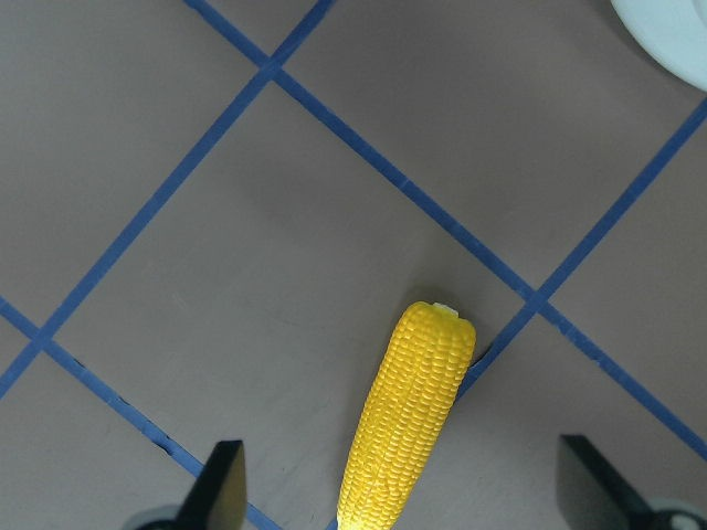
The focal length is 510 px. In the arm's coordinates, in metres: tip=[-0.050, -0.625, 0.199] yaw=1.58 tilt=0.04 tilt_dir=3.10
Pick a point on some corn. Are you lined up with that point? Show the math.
Corn: pixel (431, 348)
Spot straight below the gripper: (374, 333)
Offset right in the picture ≈ 0.032 m
Offset up in the picture ≈ 0.000 m
Picture right, in the arm's axes = (cos(yaw), sin(yaw)) = (cos(1.58), sin(1.58)) = (-0.009, 1.000)
Picture up, in the arm's axes = (-sin(yaw), cos(yaw)) = (-1.000, -0.009)
Move = offset right × picture right + offset up × picture up = 0.032 × (-0.009, 1.000) + 0.000 × (-1.000, -0.009) = (0.000, 0.032) m
Goal = tip + move = (-0.050, -0.625) + (0.000, 0.032) = (-0.050, -0.593) m
Distance to move = √(0.000² + 0.032²) = 0.032 m
Lined up (within 0.02 m)? 0.032 ≥ 0.02, so no
